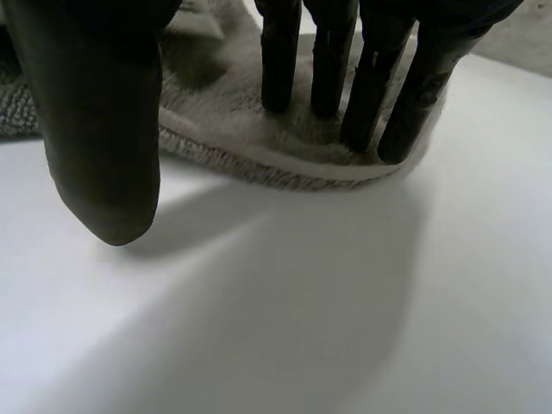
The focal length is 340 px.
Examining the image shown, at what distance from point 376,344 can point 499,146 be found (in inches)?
8.09

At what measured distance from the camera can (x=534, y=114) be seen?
1.100 ft

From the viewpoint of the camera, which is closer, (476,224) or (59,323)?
(59,323)

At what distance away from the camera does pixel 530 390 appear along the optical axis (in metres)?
0.106

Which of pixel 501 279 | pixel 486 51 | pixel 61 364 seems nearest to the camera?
pixel 61 364

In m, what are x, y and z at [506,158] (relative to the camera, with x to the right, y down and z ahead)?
(0.157, -0.031, 0.226)

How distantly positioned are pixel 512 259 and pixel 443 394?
0.253 feet

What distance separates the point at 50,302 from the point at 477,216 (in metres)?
0.181

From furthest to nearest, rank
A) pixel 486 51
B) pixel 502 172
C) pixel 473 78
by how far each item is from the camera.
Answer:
pixel 486 51 > pixel 473 78 > pixel 502 172

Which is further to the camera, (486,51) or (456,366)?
(486,51)

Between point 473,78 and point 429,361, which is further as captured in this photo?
point 473,78

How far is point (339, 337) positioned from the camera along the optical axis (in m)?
0.112

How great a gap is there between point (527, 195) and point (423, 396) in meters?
0.141

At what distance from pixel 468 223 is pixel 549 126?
246 millimetres

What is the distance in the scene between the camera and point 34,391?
0.305 ft

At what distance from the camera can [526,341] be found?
120 mm

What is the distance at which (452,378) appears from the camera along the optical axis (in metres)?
0.106

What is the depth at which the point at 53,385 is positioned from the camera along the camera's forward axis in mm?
94

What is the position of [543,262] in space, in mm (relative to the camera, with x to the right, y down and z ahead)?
(120, 26, 149)

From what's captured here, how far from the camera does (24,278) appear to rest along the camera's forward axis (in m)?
0.114

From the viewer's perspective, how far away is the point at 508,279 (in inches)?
5.45

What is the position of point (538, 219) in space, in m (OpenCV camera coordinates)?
(0.133, 0.008, 0.169)

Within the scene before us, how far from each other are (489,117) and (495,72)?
208mm
